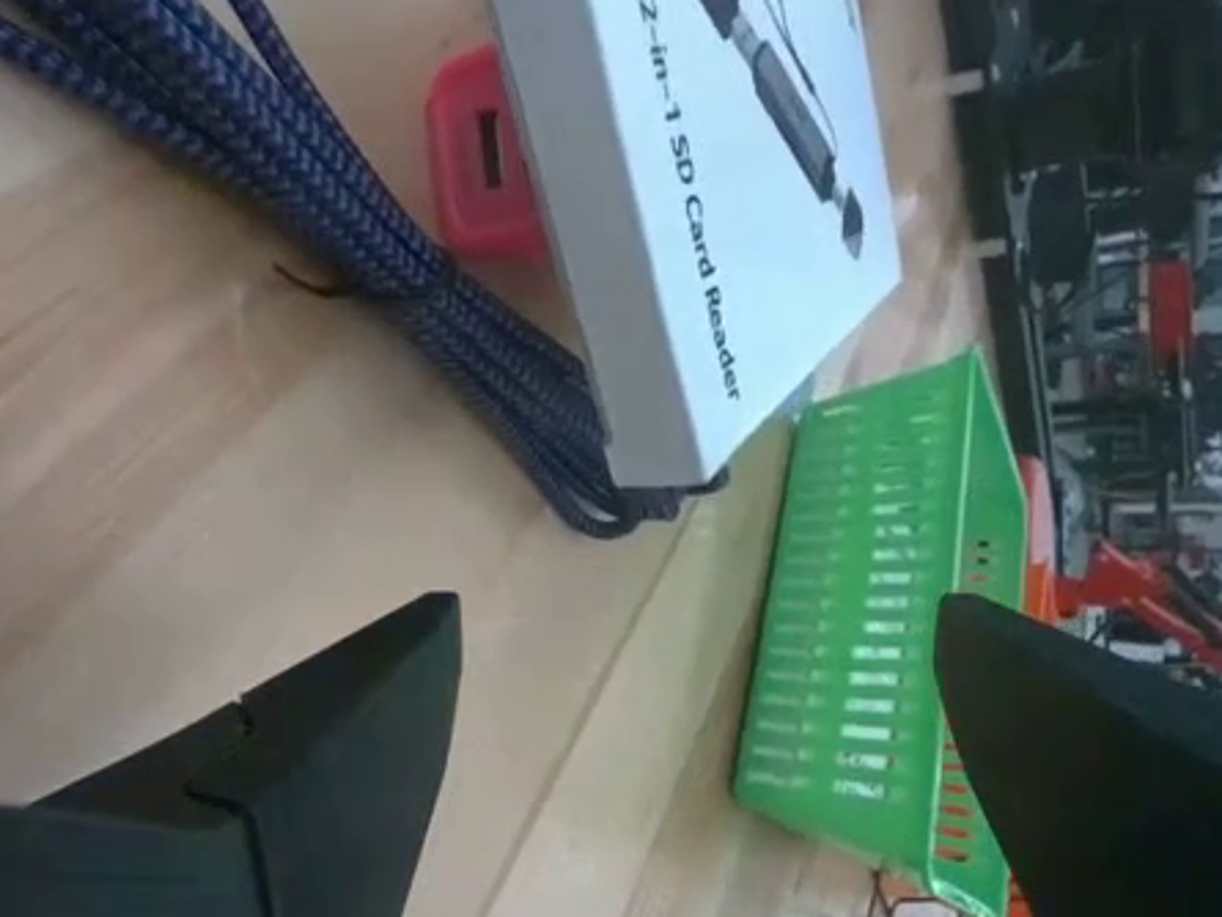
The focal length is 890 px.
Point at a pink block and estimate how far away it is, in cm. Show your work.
Position in the image: (468, 152)
Edges: (446, 62), (498, 258)
Apparent size = sqrt((498 - 446)^2 + (258 - 62)^2) = 203 px
Physical size ≈ 3.2 cm
Distance = focal length * physical size / apparent size = 890 * 3.2 / 203 = 14.0 cm
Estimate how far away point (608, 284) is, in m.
0.12
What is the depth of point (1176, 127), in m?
0.48
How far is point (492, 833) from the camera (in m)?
0.16
